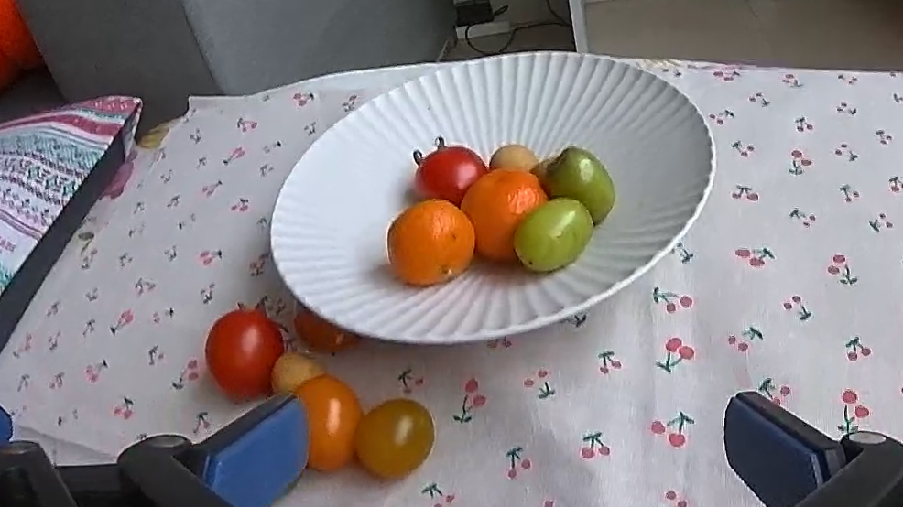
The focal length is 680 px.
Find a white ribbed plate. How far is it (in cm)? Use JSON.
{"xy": [346, 188], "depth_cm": 35.1}
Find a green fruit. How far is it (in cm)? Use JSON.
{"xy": [555, 233], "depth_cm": 27.9}
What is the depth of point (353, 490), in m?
0.251
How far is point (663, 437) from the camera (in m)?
0.247
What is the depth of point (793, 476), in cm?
10.1
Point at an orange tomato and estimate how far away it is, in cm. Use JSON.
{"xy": [331, 406], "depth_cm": 25.3}
